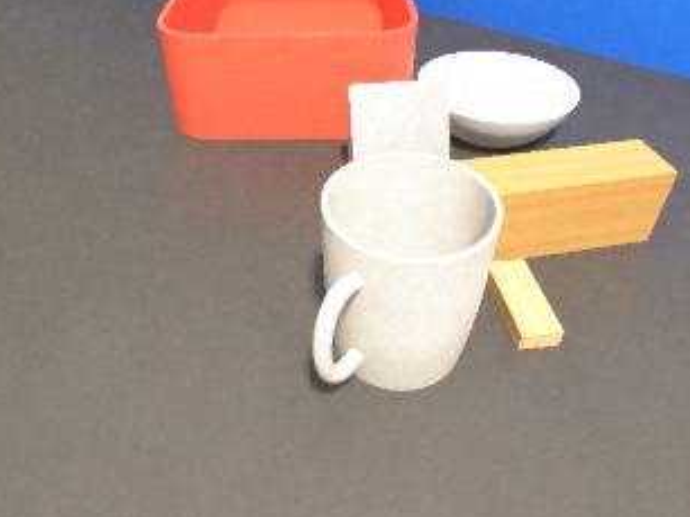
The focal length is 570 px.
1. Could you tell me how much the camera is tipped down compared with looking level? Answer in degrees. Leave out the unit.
44
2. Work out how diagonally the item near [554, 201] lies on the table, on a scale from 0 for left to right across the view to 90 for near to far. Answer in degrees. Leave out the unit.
12
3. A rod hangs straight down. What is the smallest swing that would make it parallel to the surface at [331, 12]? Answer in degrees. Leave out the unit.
89
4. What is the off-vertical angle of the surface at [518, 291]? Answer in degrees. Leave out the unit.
89
